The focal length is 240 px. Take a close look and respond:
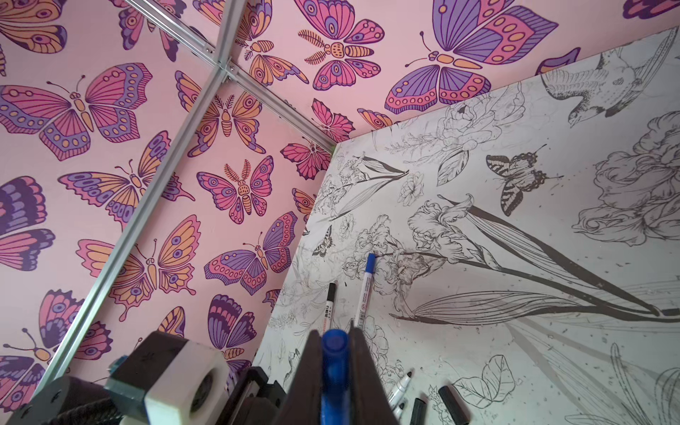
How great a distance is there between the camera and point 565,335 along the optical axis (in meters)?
0.222

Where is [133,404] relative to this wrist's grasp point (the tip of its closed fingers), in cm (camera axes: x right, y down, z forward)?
(-9.6, 4.0, 2.2)

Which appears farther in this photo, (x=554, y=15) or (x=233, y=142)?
(x=233, y=142)

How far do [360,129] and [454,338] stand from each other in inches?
21.56

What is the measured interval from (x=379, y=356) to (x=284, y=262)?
18.65 inches

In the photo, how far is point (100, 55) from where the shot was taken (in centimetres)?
53.4

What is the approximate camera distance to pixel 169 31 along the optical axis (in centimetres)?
58.7

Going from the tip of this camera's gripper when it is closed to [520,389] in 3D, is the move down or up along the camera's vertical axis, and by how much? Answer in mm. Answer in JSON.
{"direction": "down", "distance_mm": 114}

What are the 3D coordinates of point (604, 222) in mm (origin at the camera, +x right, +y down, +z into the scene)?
(263, 15, 232)

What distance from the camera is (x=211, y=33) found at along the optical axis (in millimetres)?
586

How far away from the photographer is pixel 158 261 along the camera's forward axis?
0.600m

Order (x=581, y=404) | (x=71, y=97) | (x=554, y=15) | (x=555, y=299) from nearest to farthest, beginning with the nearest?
1. (x=581, y=404)
2. (x=555, y=299)
3. (x=554, y=15)
4. (x=71, y=97)

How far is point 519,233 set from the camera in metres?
0.283

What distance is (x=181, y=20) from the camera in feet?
1.917

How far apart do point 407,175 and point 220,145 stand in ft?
1.673

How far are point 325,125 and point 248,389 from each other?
0.684 metres

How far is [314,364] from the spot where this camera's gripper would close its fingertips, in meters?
0.021

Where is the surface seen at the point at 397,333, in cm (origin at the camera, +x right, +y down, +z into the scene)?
(9.5, 17.4, 35.3)

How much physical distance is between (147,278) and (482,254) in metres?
0.715

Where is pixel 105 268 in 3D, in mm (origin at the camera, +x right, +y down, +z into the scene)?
(-505, 129, 529)

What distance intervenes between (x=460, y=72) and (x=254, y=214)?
0.599 metres

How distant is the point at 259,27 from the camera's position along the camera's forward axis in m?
0.508

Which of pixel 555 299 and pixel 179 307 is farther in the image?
pixel 179 307

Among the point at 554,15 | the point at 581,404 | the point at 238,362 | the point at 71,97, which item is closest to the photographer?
the point at 581,404

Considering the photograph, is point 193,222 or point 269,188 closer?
point 193,222

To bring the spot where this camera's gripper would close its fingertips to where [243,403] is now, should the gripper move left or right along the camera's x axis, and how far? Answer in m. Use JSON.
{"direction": "left", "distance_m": 0.065}

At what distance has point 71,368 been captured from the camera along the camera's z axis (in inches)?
20.65
